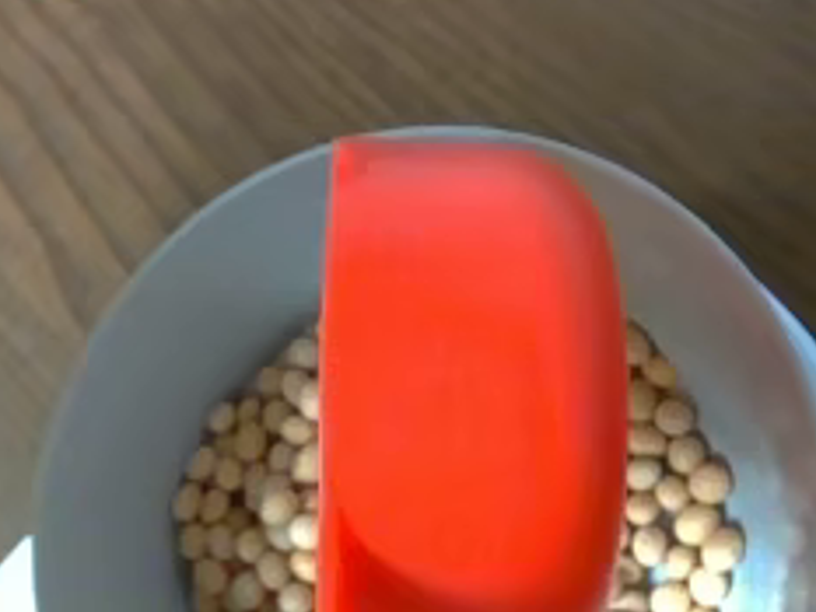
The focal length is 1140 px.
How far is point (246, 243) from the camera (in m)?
0.193
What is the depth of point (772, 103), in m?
0.243
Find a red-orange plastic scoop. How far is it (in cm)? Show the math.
Location: (471, 309)
Edges: (322, 427), (624, 432)
Size in pixels = √((624 - 322)² + (432 - 427)²) = 302 px
Real size ≈ 2.9 cm
Depth = focal length × real size / size in pixels = 1140 × 2.9 / 302 = 10.9 cm
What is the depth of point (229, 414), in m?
0.212
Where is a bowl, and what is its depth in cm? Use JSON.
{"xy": [222, 292], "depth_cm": 20.0}
